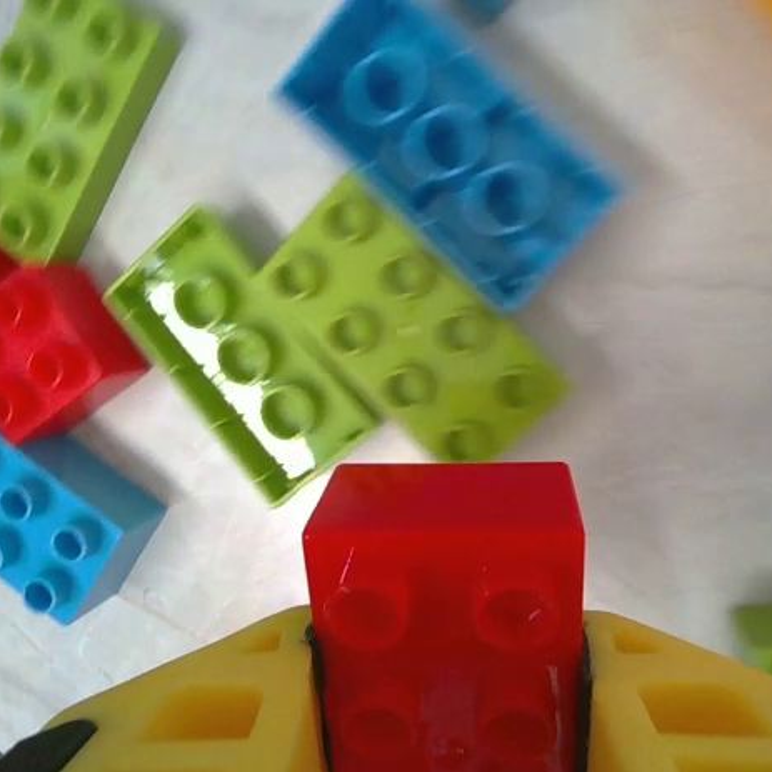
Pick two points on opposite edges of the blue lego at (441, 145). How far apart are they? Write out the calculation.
Physical size: about 3.0 cm
Endpoints: (390, 199), (503, 82)
Apparent size = sqrt((503 - 390)^2 + (199 - 82)^2) = 163 px
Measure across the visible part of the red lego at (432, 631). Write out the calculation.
Physical size: about 2.9 cm
Endpoints: (314, 631), (582, 631)
Apparent size = 582 - 314 = 268 px
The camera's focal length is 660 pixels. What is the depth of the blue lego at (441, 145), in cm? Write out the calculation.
Depth = focal length * physical size / apparent size = 660 * 3.0 / 163 = 12.1 cm
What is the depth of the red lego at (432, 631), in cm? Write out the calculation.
Depth = focal length * physical size / apparent size = 660 * 2.9 / 268 = 7.1 cm
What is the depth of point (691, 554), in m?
0.15
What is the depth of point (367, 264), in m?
0.13
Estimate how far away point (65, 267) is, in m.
0.16
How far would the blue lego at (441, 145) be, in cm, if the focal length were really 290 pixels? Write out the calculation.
Depth = focal length * physical size / apparent size = 290 * 3.0 / 163 = 5.3 cm
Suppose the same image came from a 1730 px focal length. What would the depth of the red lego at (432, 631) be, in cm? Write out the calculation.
Depth = focal length * physical size / apparent size = 1730 * 2.9 / 268 = 18.7 cm
